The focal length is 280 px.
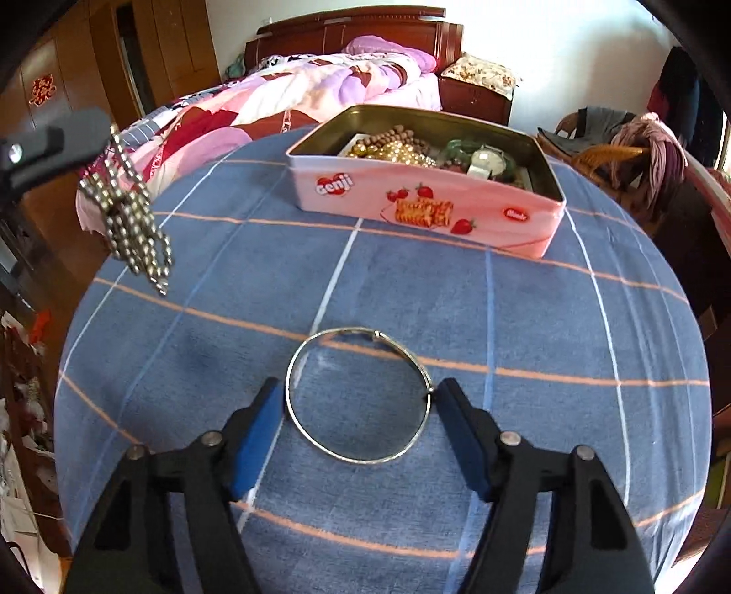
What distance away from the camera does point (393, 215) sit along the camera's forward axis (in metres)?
0.18

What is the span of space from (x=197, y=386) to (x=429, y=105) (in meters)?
1.88

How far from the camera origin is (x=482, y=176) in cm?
17.6

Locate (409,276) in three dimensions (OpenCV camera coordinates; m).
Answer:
(0.031, -0.020, 0.160)

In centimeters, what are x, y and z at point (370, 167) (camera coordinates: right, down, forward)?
(0.9, -9.1, 16.0)

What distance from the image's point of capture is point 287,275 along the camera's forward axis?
6.57 inches

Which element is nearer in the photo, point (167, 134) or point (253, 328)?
point (253, 328)

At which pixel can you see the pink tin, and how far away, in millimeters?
(425,211), 172 millimeters

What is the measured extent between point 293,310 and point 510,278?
0.435 feet

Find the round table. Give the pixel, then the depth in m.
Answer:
(571, 366), 0.119 m

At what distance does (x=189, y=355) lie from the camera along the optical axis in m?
0.14

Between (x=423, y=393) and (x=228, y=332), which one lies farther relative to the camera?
(x=228, y=332)

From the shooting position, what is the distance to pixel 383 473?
0.333 ft

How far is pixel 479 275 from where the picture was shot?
158 millimetres

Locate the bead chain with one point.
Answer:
(131,224)

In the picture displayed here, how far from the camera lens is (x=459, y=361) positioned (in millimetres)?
129

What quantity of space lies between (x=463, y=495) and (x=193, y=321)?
171 millimetres

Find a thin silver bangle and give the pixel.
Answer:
(320, 439)

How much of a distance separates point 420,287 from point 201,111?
922 mm

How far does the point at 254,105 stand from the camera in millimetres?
622

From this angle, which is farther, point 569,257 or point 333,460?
point 569,257
